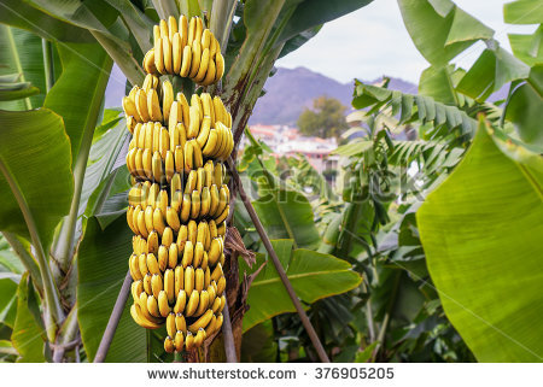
At what distance from the camera does the bunch of bananas @ (179, 189) appear?
A: 0.48 meters
B: 1.69 meters
C: 0.90 meters
-> B
What is the longest dimension of the bunch of bananas @ (179, 189)?
A: 0.34 meters
B: 0.20 meters
C: 0.60 meters
D: 1.06 meters
-> D
How far off is the yellow banana @ (176, 53) from whoever took this picture?
A: 3.51 meters
B: 1.71 meters
C: 14.80 meters
D: 7.20 meters
-> B
